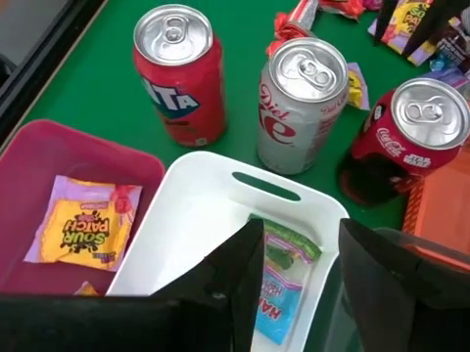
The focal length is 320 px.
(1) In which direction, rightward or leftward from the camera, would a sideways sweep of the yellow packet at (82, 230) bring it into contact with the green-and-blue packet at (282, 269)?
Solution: Rightward
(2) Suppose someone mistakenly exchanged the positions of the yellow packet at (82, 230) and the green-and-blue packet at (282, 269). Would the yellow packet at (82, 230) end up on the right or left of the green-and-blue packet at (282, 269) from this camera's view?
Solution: Right
